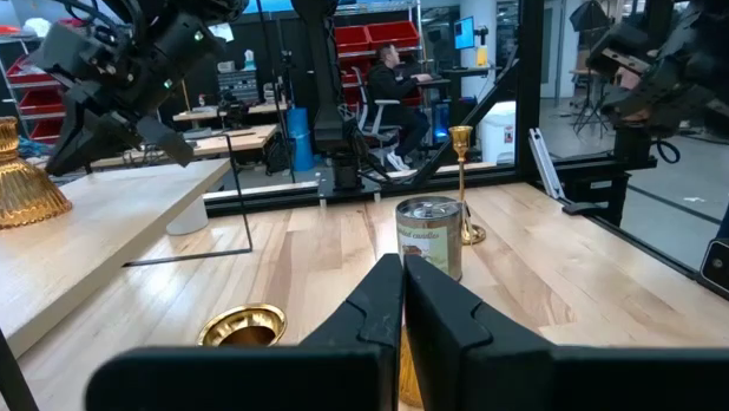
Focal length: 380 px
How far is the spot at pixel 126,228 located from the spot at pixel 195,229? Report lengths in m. Around 0.401 m
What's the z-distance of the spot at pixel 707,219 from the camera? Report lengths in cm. Around 209.7 cm
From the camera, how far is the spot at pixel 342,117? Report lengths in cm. Around 69.6 cm
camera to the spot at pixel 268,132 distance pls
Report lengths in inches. Around 93.9 in
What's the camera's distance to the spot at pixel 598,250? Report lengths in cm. Around 48.8 cm
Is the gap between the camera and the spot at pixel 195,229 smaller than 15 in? Nope
